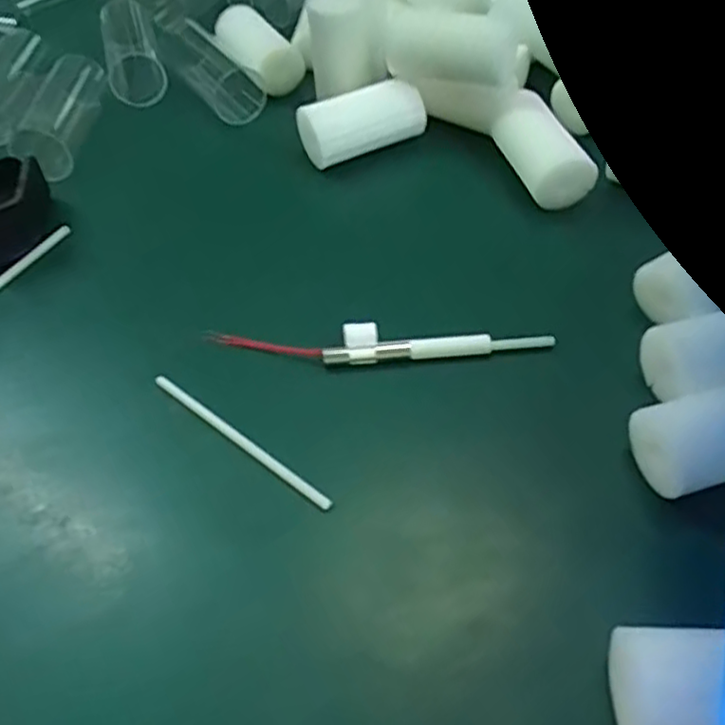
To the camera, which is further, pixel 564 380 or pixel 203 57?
pixel 203 57

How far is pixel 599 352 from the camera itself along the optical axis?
192 mm

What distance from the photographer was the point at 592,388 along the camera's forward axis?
194 millimetres

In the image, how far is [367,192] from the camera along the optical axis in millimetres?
264

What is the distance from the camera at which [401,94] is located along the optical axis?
24.1cm

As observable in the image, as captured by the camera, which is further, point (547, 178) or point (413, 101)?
point (413, 101)

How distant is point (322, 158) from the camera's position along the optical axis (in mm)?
237

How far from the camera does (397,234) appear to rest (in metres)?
0.276

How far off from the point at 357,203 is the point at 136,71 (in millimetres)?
106

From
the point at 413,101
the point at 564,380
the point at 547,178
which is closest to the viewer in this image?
the point at 564,380

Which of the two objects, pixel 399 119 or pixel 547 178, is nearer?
pixel 547 178

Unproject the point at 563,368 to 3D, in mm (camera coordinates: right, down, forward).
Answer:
(55, 2, 193)

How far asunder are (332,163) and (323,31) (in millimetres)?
47

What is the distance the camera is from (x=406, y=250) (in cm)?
28.1

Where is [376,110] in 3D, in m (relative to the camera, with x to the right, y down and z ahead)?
(0.005, -0.086, 0.241)

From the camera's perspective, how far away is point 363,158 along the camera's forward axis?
0.254 metres

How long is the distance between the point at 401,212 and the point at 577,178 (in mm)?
71

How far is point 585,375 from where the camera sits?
193 millimetres

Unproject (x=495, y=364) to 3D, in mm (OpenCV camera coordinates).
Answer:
(36, 1, 192)

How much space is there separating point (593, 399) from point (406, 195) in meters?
0.110

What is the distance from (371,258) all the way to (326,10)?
90mm

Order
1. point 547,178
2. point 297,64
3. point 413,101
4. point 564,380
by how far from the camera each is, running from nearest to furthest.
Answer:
point 564,380 < point 547,178 < point 413,101 < point 297,64

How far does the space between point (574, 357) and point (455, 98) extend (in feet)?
0.341
